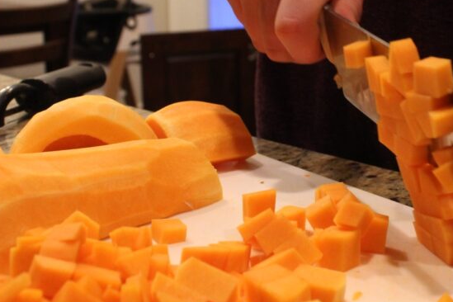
approx. length of the diced squash cube near (208,280):
1.4 inches
larger camera distance the diced squash cube near (208,280) or the butternut squash near (80,125):
the butternut squash
dist the butternut squash near (80,125) to the diced squash cube near (208,280):
8.8 inches
